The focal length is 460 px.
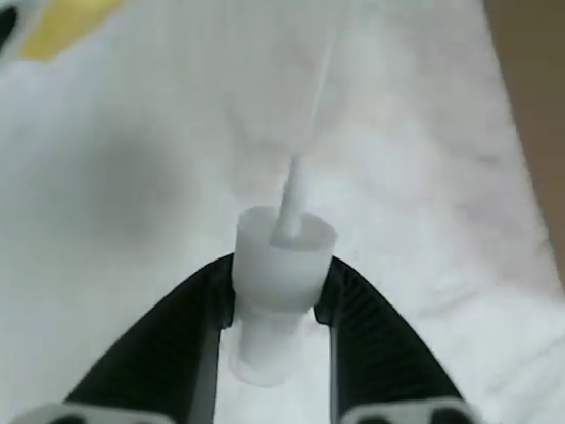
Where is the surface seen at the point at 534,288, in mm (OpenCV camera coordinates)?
(105, 32, 189)

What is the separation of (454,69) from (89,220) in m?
0.15

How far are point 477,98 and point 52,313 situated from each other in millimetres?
183

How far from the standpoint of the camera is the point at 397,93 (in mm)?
177

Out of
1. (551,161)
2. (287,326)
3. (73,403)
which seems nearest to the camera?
(73,403)

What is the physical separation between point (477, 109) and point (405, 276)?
0.234 ft

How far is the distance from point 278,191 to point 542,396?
145mm

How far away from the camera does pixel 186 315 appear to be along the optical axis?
0.11 meters

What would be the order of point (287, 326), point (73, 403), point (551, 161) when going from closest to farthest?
point (73, 403), point (287, 326), point (551, 161)

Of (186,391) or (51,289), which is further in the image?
(51,289)

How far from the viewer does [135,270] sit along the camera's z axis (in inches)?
7.04

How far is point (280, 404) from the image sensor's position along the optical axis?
0.19 metres

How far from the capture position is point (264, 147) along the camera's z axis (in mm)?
176

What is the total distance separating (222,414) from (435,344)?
93mm

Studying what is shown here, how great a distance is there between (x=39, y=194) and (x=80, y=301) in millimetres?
43

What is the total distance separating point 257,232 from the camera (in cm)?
11.7

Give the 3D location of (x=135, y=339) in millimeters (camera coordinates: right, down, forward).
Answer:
(-32, 27, 99)

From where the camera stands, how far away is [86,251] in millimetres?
177

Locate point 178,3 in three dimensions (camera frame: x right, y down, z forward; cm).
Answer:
(-3.7, -7.4, 16.8)

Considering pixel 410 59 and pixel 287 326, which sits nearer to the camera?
pixel 287 326

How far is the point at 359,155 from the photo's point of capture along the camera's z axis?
0.587 ft

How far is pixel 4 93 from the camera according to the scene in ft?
0.56
